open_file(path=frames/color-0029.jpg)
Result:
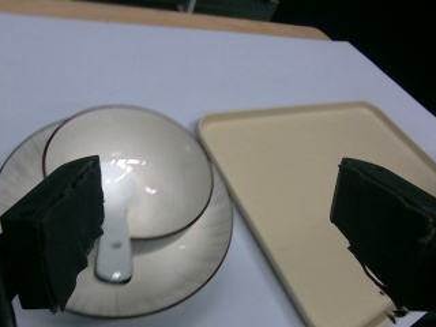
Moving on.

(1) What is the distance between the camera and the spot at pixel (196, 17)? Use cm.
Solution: 58.4 cm
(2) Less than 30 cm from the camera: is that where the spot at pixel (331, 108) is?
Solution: no
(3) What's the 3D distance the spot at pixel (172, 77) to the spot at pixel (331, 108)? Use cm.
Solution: 26.8 cm
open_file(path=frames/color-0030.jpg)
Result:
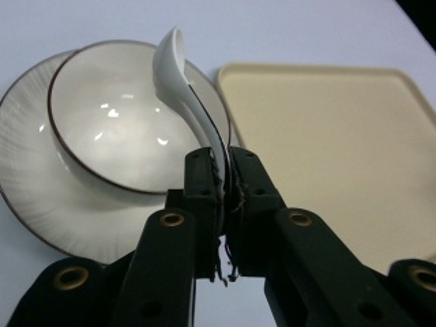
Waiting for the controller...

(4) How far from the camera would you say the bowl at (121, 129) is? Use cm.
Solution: 22.6 cm
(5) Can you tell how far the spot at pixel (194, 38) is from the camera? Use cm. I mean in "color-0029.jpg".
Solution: 49.4 cm
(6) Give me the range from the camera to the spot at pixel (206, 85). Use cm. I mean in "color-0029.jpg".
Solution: 41.7 cm
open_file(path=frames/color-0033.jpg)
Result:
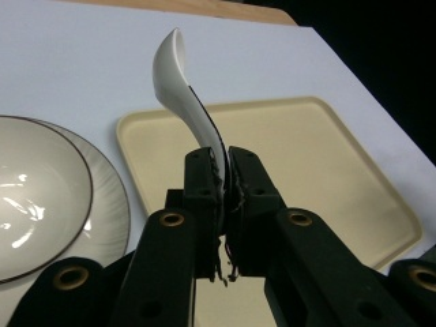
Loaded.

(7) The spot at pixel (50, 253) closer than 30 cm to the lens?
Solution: yes
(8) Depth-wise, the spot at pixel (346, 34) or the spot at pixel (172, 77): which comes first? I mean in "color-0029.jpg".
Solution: the spot at pixel (172, 77)
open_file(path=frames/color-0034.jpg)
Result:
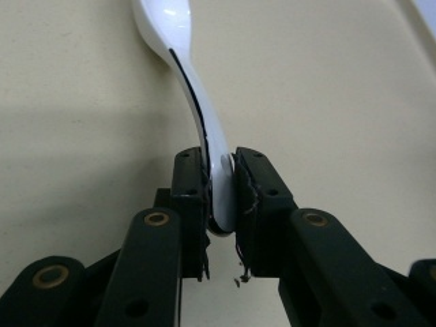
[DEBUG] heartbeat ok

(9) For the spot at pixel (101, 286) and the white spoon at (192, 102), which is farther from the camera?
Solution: the white spoon at (192, 102)
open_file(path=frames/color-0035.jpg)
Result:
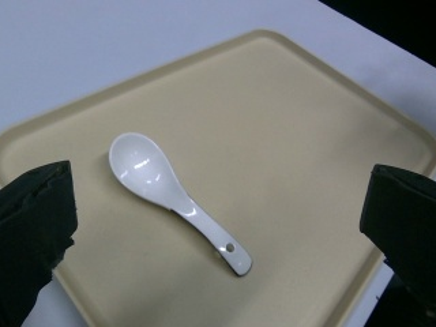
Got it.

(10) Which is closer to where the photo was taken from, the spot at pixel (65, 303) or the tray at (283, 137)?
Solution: the spot at pixel (65, 303)
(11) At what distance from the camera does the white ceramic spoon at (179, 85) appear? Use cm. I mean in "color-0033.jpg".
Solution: 12.2 cm
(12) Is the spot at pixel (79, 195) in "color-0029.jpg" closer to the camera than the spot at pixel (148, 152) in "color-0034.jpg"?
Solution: yes
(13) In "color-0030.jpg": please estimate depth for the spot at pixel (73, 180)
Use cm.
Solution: 20.2 cm
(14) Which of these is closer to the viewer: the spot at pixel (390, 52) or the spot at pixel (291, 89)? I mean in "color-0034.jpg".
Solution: the spot at pixel (291, 89)
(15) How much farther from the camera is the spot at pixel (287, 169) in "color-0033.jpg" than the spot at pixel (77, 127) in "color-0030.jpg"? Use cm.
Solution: 21.2 cm
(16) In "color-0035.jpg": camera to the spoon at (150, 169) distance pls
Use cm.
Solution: 23.0 cm
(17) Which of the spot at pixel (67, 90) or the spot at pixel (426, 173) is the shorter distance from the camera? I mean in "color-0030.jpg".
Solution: the spot at pixel (67, 90)
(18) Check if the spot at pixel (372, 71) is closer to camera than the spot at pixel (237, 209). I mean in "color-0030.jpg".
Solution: no
